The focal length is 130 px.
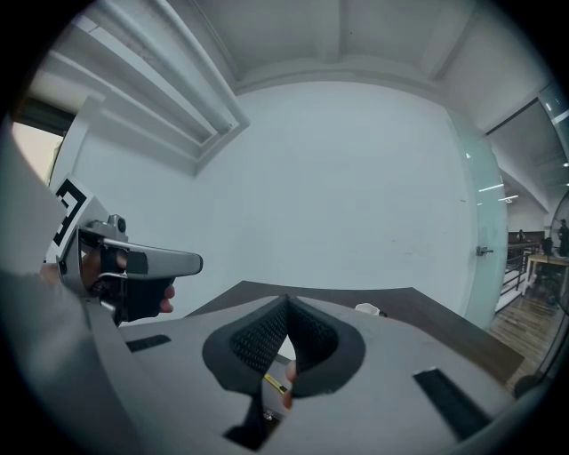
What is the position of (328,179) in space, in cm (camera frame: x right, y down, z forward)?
(28.8, -32.9, 87.4)

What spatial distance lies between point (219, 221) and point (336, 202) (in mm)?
899

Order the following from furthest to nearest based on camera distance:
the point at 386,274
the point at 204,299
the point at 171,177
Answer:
the point at 204,299 → the point at 171,177 → the point at 386,274

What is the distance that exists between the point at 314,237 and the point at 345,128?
0.89 metres

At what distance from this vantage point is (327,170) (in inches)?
34.58

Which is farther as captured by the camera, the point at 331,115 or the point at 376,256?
the point at 331,115

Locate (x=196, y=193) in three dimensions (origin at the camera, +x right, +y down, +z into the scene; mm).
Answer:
(-823, -318, 1089)

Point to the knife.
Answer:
(274, 384)

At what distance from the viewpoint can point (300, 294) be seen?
768 mm

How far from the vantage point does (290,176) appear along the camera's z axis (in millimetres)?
928

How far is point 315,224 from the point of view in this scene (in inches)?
34.58

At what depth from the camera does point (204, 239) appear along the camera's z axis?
3.426ft

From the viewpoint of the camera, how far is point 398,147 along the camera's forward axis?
2.554 ft

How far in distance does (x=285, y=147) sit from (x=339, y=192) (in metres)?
0.53

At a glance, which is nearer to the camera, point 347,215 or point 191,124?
point 347,215

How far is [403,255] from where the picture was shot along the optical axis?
74.9 centimetres

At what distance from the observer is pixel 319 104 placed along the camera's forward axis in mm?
914

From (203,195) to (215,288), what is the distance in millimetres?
816
